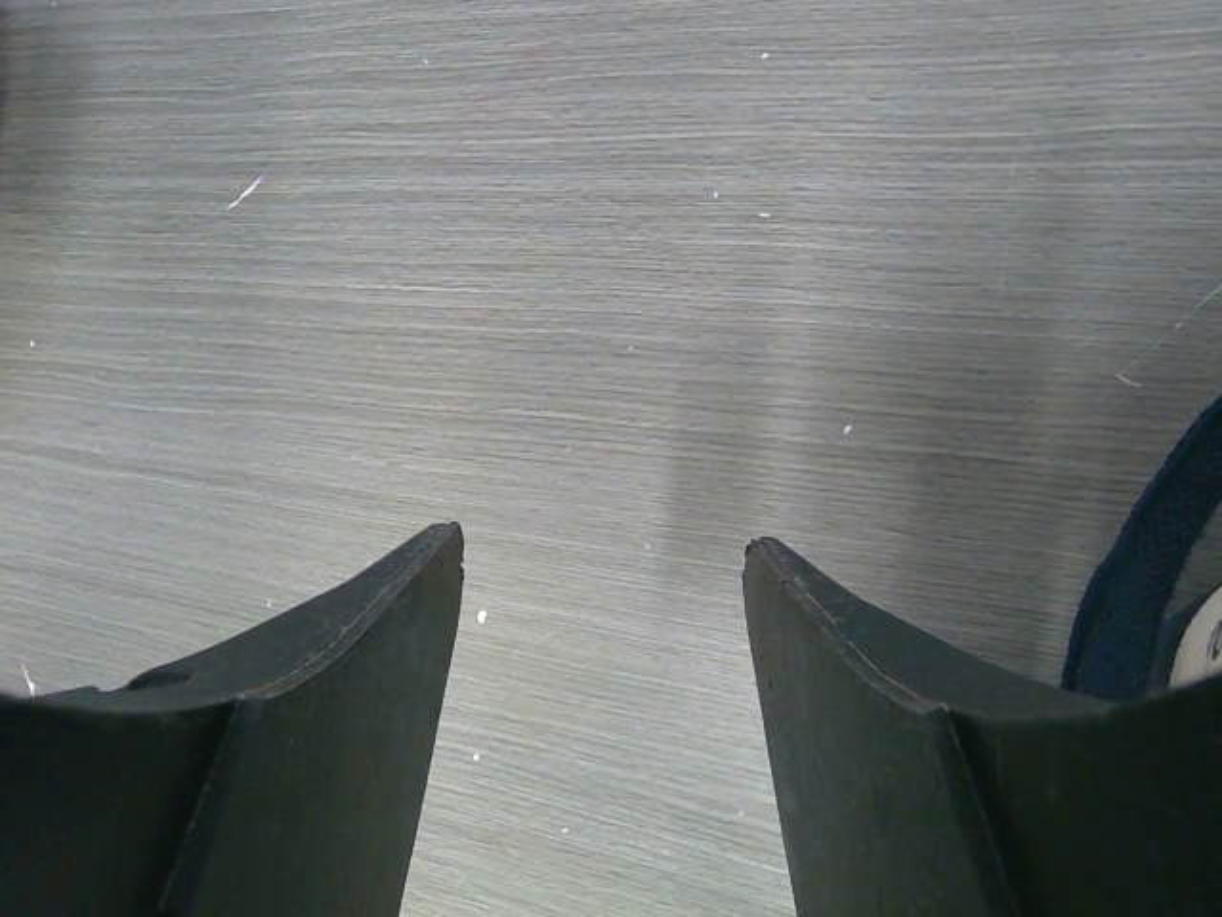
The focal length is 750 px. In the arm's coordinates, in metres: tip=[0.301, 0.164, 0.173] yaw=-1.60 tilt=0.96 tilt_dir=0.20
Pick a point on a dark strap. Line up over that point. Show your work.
Dark strap: at (1114, 640)
Spot straight below the gripper: (728, 523)
Error right in the image ≈ 0.100 m
Error up in the image ≈ -0.019 m
Image right, in the arm's axes = (cos(yaw), sin(yaw)) = (cos(-1.60), sin(-1.60)) = (-0.029, -1.000)
Image up, in the arm's axes = (-sin(yaw), cos(yaw)) = (1.000, -0.029)
Move = error right × image right + error up × image up = 0.100 × (-0.029, -1.000) + (-0.019) × (1.000, -0.029) = (-0.022, -0.099) m
Target = tip + move = (0.301, 0.164) + (-0.022, -0.099) = (0.279, 0.065) m
Length of the move = √((-0.022)² + (-0.099)²) = 0.101 m
Lined up before the move (within 0.02 m)? 0.101 ≥ 0.02, so no
